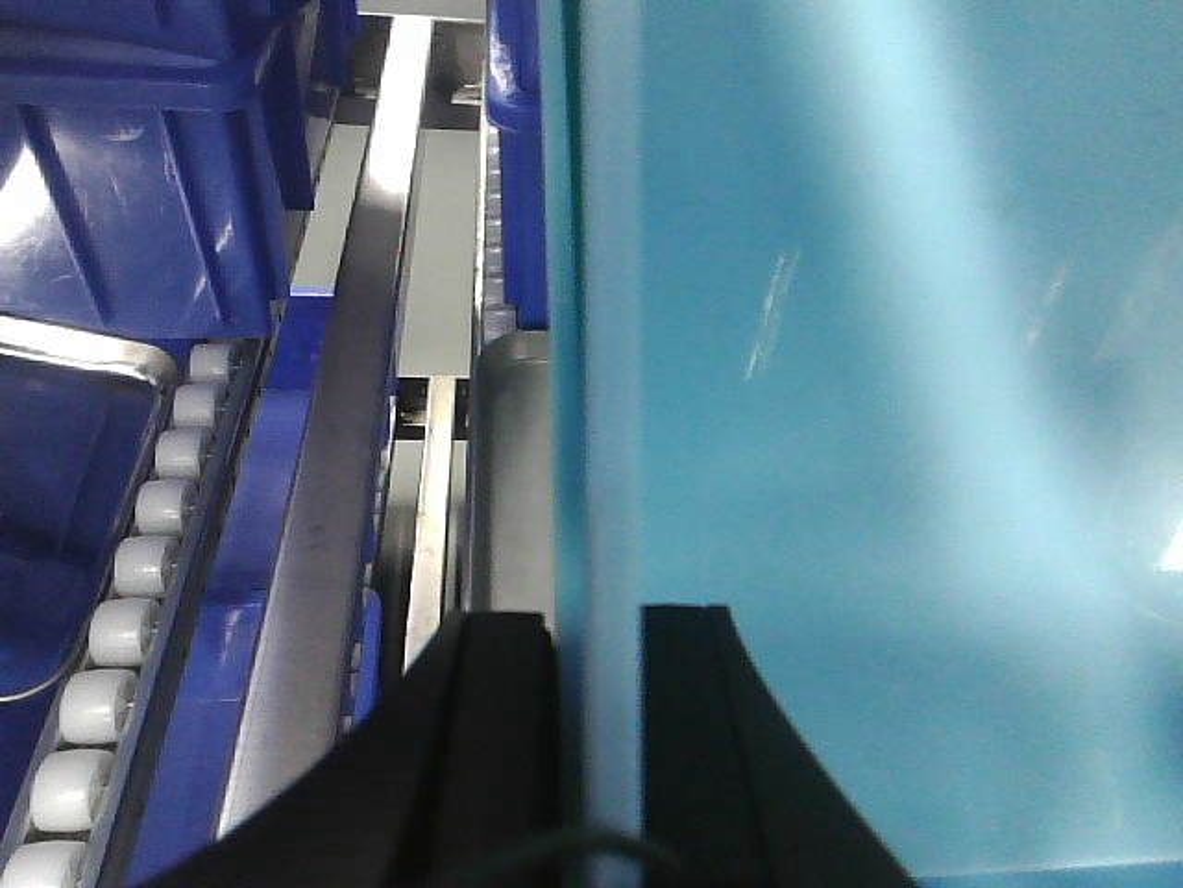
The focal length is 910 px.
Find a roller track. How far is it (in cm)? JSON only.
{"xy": [130, 576], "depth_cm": 41.5}
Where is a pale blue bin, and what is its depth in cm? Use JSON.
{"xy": [886, 370], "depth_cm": 21.5}
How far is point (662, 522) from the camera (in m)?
0.22
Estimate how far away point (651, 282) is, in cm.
21.5
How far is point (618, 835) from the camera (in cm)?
7.3
